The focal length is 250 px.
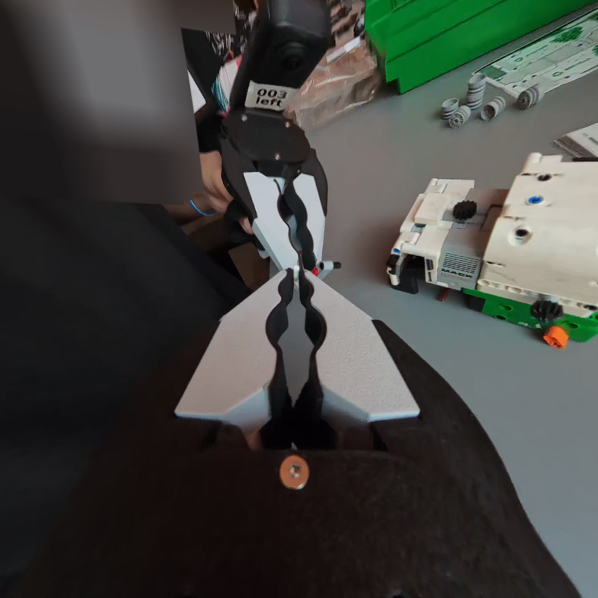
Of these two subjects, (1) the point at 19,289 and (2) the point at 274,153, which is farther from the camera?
(2) the point at 274,153

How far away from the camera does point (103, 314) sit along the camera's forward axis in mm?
184

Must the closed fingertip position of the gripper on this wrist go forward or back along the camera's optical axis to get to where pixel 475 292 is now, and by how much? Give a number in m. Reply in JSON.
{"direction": "forward", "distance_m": 0.024}

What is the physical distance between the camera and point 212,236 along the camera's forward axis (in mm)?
437

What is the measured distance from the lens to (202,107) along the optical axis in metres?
0.529

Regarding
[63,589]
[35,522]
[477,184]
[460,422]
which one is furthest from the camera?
[477,184]

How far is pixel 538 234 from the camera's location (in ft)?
0.408

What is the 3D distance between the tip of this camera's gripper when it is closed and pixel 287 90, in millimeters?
153

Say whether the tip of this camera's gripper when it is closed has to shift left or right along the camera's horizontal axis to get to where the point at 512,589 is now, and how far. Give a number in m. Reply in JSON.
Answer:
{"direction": "right", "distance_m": 0.032}

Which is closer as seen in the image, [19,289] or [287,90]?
[19,289]

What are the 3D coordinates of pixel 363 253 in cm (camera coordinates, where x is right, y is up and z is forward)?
(7.0, 5.0, 27.3)

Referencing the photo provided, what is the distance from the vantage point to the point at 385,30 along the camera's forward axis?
463 mm

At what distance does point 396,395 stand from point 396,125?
41.9 cm

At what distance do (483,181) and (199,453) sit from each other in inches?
12.89

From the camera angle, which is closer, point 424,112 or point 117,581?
point 117,581

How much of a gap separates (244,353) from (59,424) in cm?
15.9

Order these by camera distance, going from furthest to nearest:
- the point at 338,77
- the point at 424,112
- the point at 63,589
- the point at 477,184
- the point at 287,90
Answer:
1. the point at 338,77
2. the point at 424,112
3. the point at 477,184
4. the point at 287,90
5. the point at 63,589

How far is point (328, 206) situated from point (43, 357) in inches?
12.22

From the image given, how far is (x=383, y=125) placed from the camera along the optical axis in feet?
1.232

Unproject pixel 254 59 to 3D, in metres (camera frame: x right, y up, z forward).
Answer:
(-0.030, 0.160, 0.167)

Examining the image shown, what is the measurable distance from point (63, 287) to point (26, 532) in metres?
0.139

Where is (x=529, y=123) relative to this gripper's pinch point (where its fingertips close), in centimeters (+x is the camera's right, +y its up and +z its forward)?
(24.6, 17.1, 11.5)

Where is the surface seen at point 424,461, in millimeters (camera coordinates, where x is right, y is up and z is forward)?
(27, -35, 55)

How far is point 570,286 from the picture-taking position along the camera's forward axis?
0.428 ft

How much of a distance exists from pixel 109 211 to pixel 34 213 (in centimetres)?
4.7

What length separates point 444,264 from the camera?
0.570ft

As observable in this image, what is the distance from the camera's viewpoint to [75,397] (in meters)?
0.162
